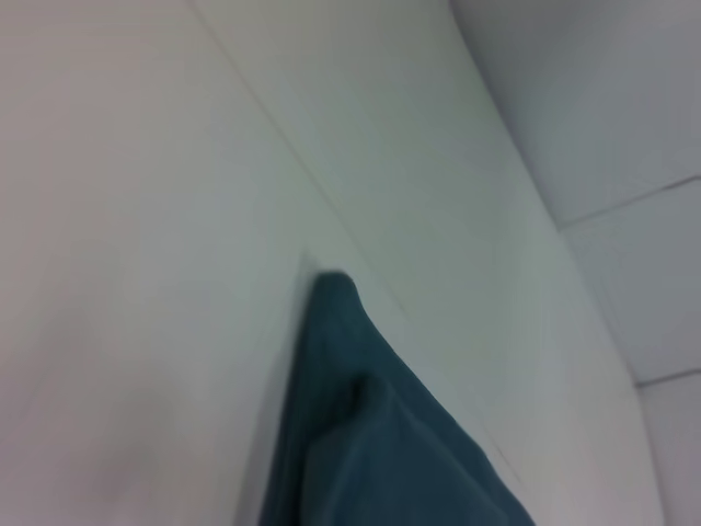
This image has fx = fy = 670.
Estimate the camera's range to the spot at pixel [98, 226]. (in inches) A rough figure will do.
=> 8
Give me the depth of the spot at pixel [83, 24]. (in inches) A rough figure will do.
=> 9
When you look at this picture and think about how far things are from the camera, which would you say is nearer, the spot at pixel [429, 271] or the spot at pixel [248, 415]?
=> spot at pixel [248, 415]
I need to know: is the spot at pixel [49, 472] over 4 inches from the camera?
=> Yes
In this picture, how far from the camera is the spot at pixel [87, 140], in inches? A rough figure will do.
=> 9
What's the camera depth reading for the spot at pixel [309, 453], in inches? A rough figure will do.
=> 10
